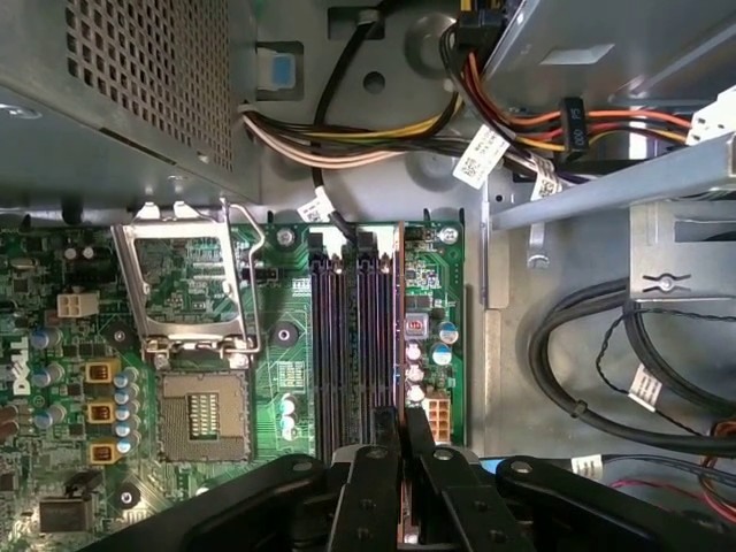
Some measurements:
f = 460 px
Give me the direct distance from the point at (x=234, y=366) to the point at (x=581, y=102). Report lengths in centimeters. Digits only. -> 18.3
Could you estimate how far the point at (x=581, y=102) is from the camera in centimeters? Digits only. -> 17.8
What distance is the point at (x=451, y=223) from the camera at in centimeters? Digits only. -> 20.2
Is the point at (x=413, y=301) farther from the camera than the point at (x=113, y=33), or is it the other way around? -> point at (x=413, y=301)
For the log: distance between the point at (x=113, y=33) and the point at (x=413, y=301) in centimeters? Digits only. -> 14.4
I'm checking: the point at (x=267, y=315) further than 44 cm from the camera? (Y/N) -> N
